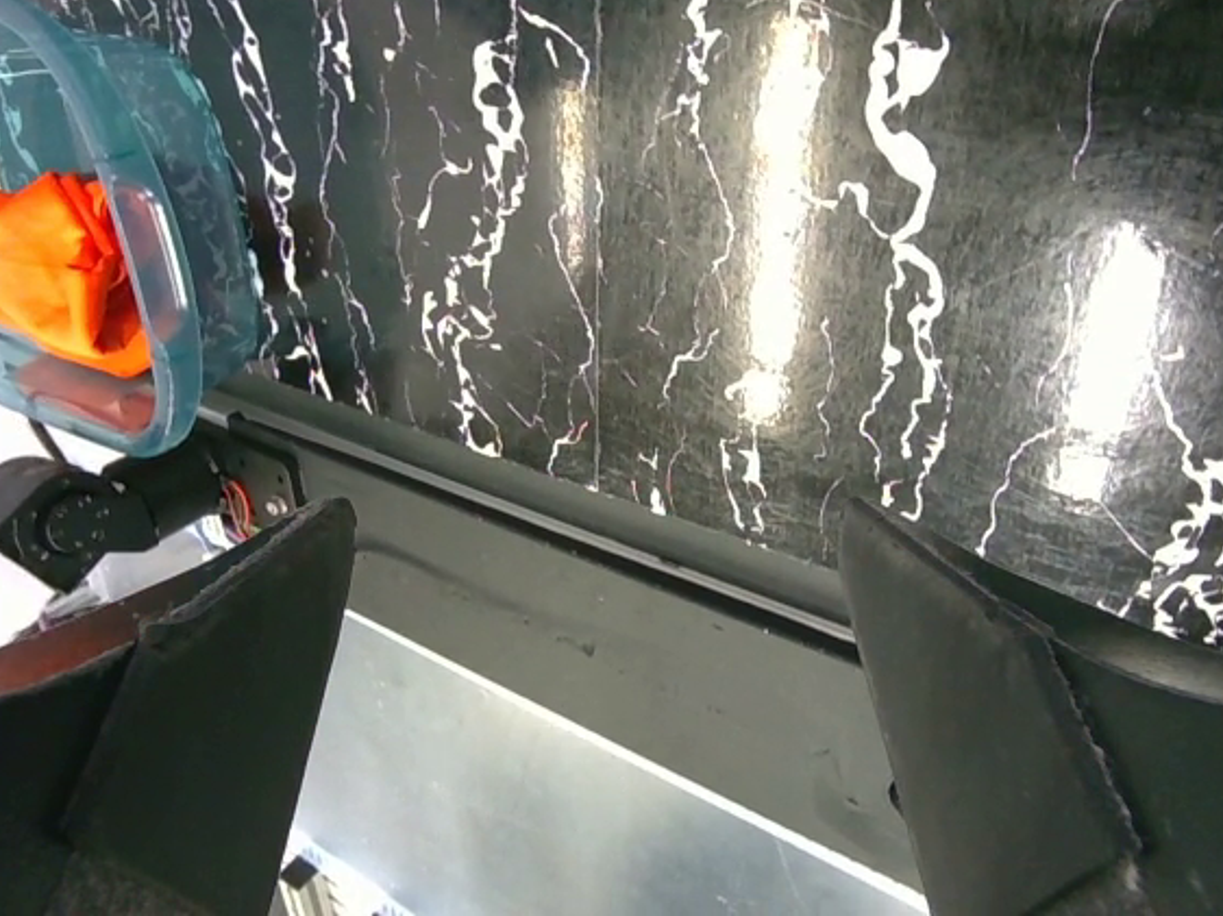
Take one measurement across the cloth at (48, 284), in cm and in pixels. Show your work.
True size ≈ 10.6 cm
Opposite edges: (23, 191), (70, 361)
Apparent size = √((70 - 23)² + (361 - 191)²) = 176 px
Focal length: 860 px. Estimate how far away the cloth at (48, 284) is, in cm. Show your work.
Distance = focal length × true size / apparent size = 860 × 10.6 / 176 = 51.8 cm
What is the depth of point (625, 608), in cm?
43.7
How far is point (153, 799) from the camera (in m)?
0.083
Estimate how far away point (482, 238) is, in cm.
39.5
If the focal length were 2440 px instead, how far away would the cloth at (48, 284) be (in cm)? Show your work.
Distance = focal length × true size / apparent size = 2440 × 10.6 / 176 = 147.0 cm
